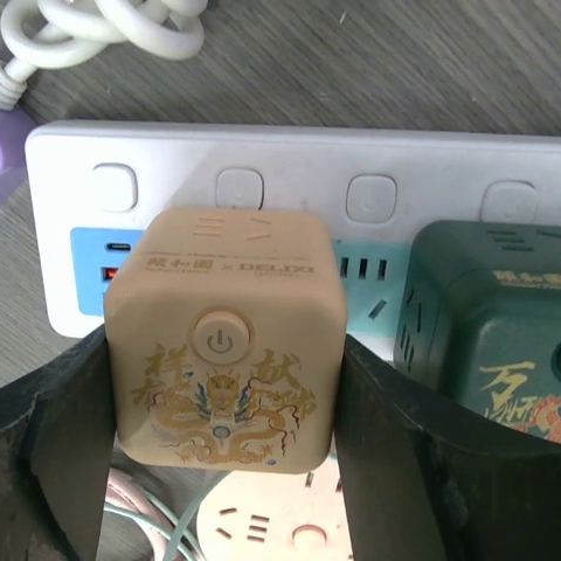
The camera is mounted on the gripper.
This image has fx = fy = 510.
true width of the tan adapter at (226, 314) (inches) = 2.2
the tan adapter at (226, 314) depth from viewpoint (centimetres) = 11.4
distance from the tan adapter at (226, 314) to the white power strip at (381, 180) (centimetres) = 7.5
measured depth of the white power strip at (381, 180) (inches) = 6.2
